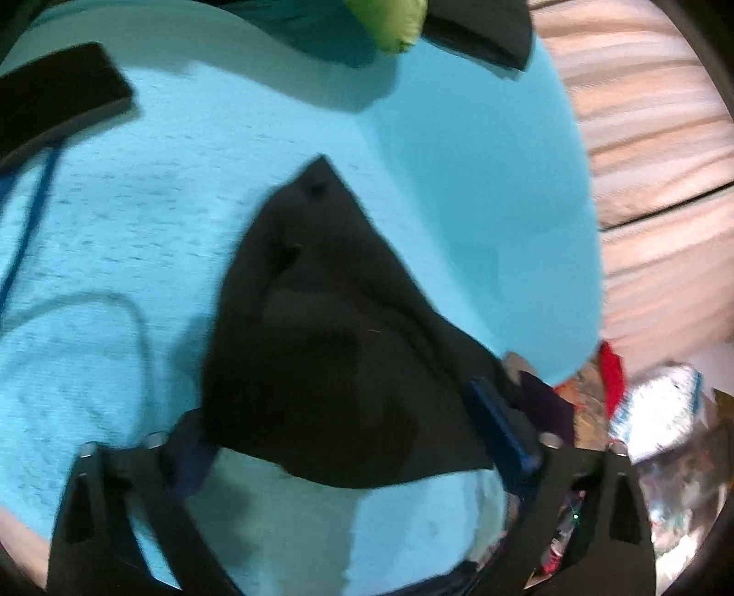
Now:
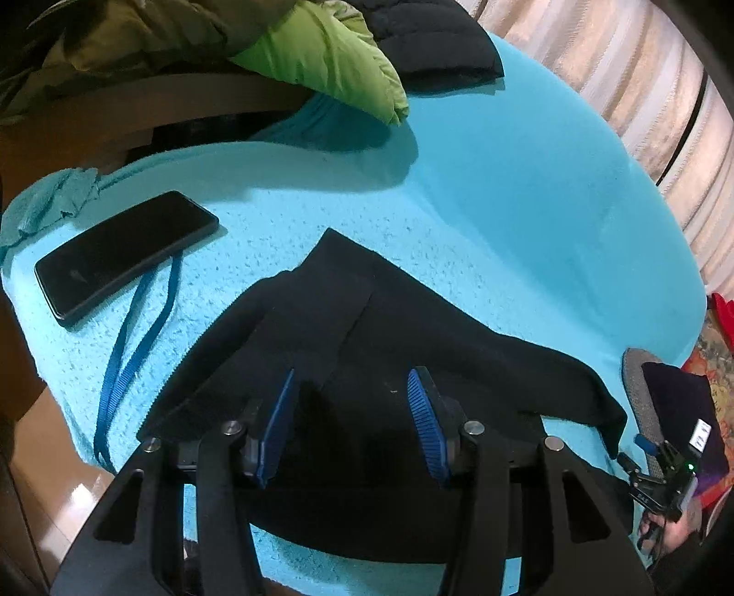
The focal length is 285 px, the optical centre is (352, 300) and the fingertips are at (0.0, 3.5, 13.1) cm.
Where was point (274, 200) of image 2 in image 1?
[218, 85]
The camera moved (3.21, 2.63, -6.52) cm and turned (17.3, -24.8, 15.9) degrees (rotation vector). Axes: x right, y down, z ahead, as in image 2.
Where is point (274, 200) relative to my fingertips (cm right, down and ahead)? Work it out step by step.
Same point in image 1: (218, 85)
Lens distortion: too large to triangulate
Estimated depth ≈ 29.6 cm
Right of the camera ≈ -8.7 cm
Down from the camera ≈ -11.3 cm
Offset = (right, down, depth) − fingertips = (-8.7, -11.3, 29.6) − (0.0, 3.5, 13.1) = (-8.7, -14.8, 16.5) cm
Between the fingers? no
